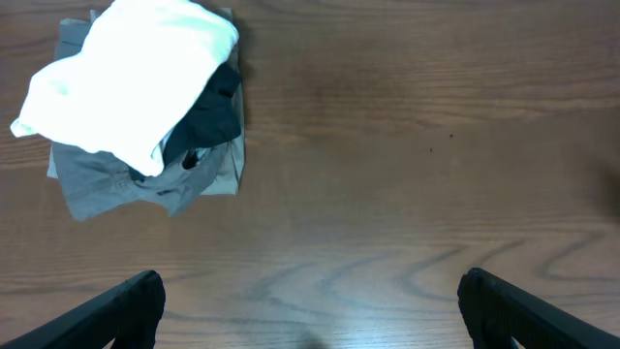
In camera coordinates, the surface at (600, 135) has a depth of 46 centimetres.
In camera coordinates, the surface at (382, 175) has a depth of 47 centimetres.
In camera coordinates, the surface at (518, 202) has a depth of 45 centimetres.
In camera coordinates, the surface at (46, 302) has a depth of 46 centimetres.
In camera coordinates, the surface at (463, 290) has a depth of 9 centimetres.
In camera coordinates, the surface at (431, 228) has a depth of 45 centimetres.
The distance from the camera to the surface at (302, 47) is 51 centimetres.
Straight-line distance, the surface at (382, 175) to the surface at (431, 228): 10 centimetres.
